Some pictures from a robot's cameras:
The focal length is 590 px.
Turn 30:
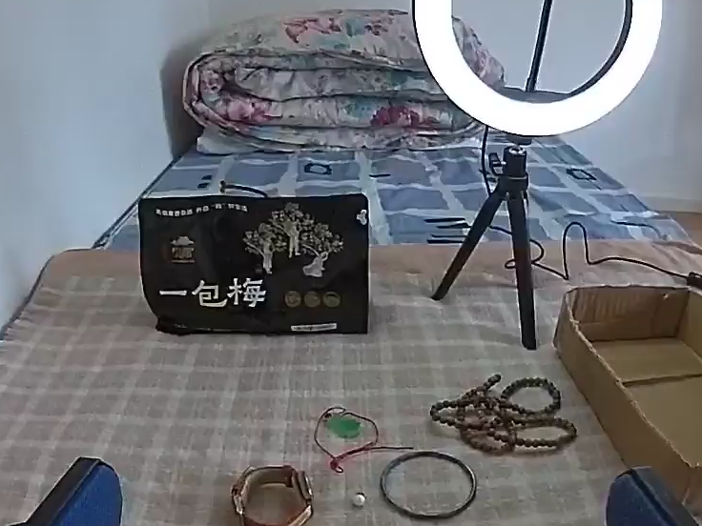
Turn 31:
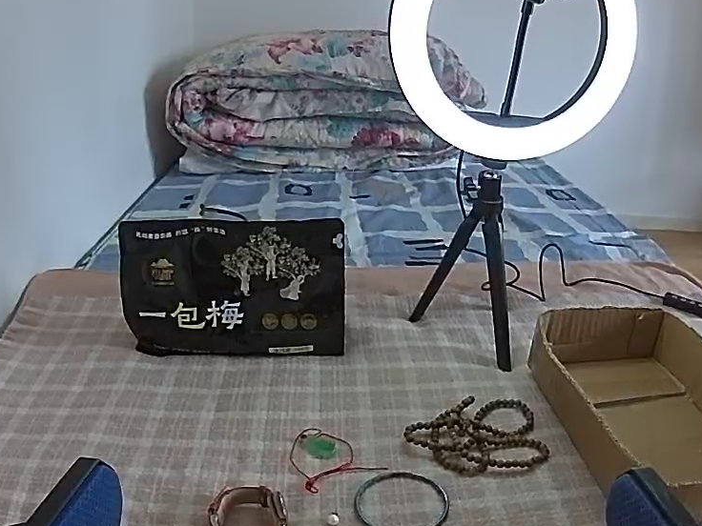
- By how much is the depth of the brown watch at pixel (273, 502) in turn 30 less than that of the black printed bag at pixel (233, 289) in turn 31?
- 7.3 inches
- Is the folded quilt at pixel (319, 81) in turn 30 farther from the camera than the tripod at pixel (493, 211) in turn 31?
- Yes
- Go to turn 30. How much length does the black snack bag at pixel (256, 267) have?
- Around 9.3 inches
